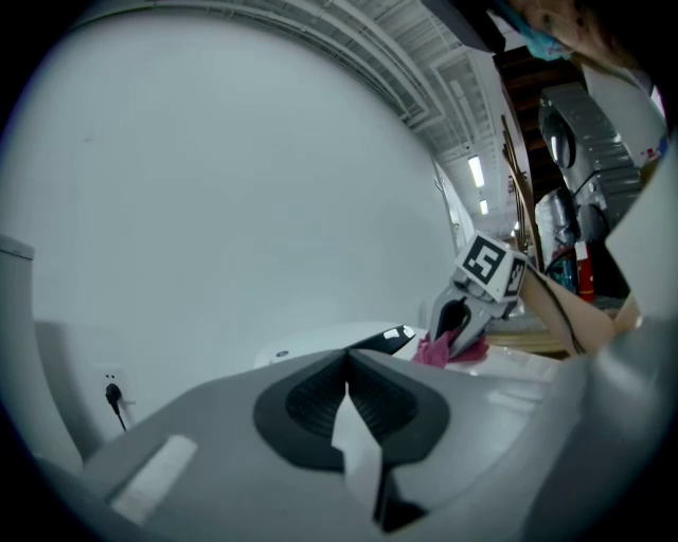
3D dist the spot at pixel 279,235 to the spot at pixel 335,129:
0.62 m.
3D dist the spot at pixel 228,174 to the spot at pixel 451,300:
0.56 m.
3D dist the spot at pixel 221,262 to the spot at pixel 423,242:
1.08 m.
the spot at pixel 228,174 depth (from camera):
0.32 m.
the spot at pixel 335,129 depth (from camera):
0.60 m.
